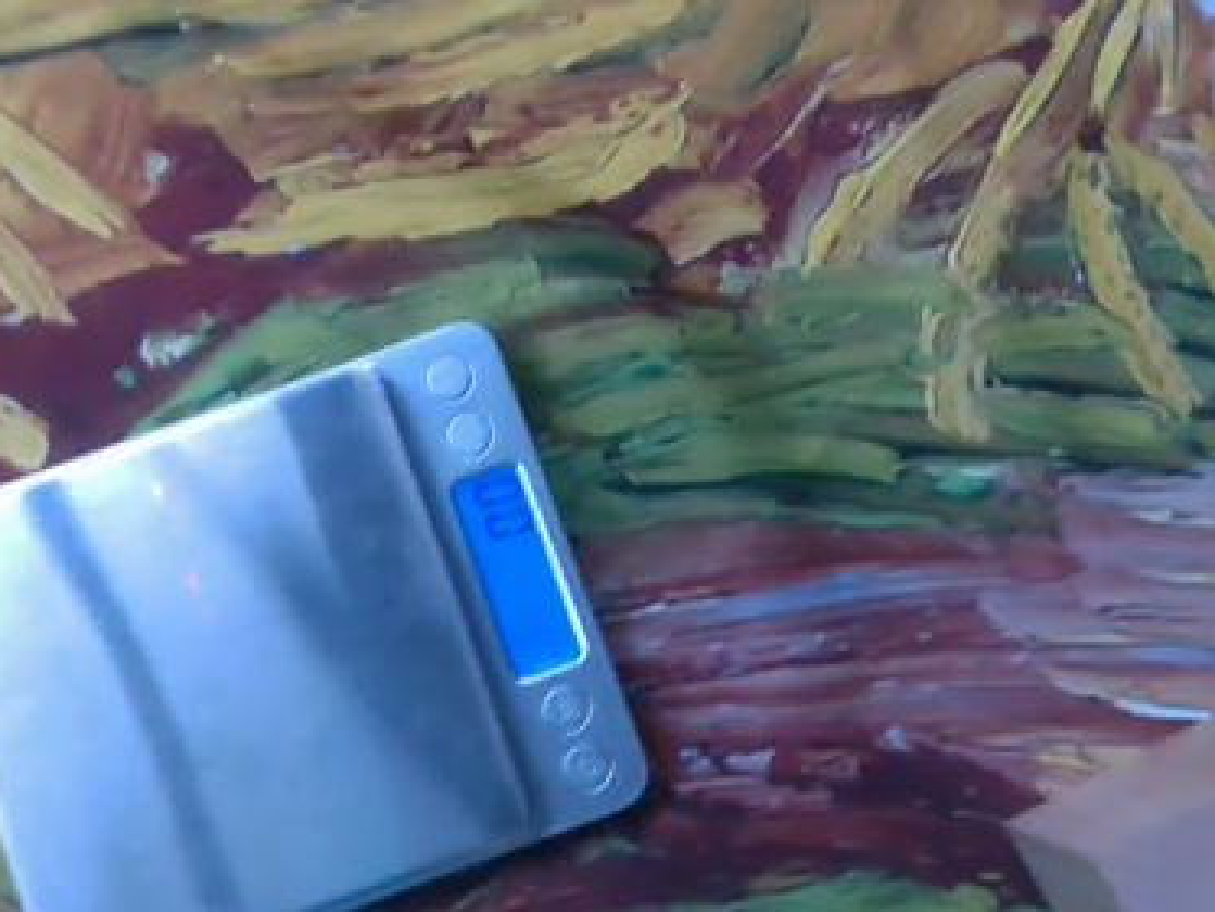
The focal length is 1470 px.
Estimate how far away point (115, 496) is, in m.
0.298
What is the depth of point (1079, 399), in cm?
30.8
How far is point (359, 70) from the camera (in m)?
0.318
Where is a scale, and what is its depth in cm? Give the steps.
Position in the image: (291, 705)
Opposite edges: (187, 423), (359, 908)
Size in pixels = sqrt((359 - 187)**2 + (908 - 423)**2) = 515 px
True size ~ 10.3 cm
Depth = focal length * true size / size in pixels = 1470 * 10.3 / 515 = 29.4 cm
